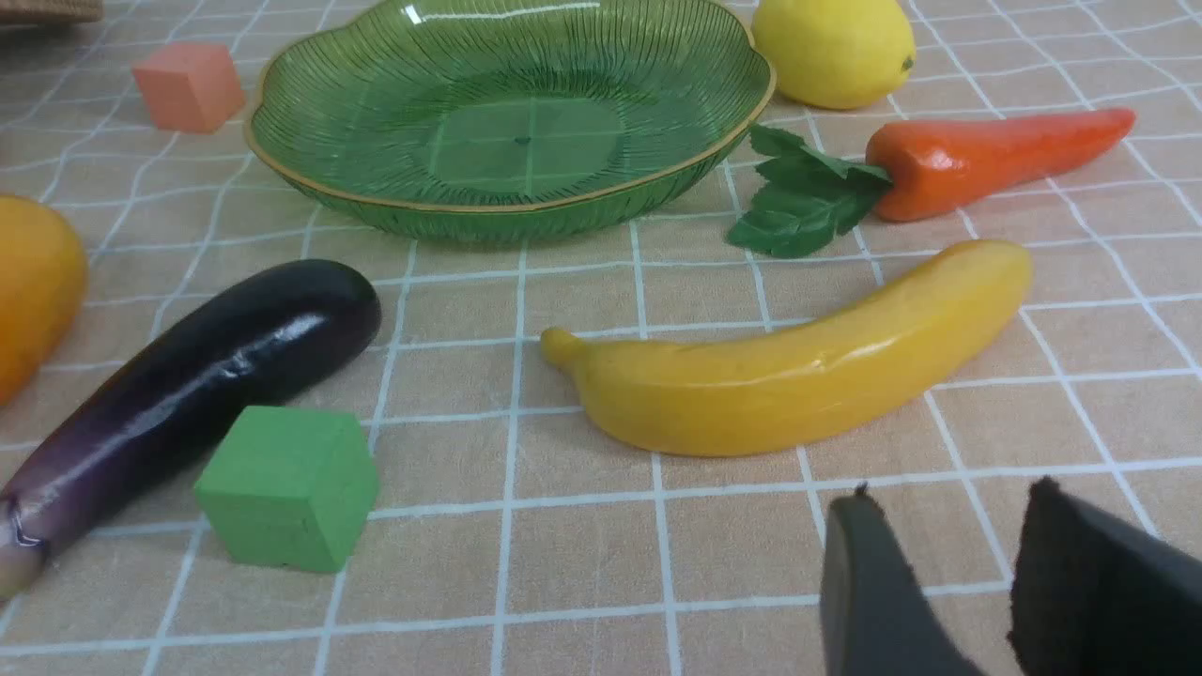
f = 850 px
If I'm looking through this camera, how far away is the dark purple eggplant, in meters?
0.290m.
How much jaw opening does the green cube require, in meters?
0.051m.
